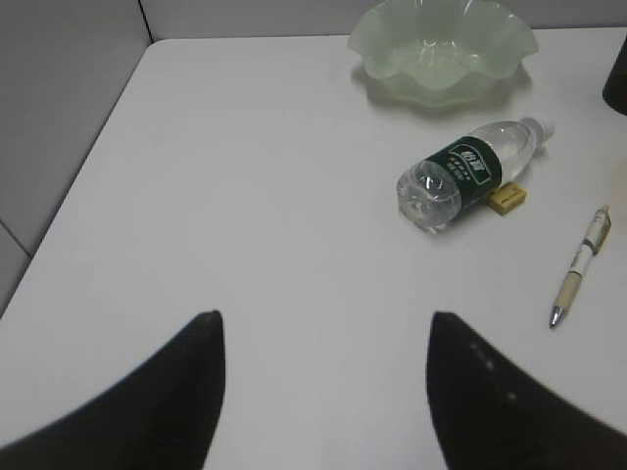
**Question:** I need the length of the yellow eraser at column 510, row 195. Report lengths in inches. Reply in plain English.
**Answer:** The longest side of the yellow eraser at column 510, row 195 is approximately 1.4 in.

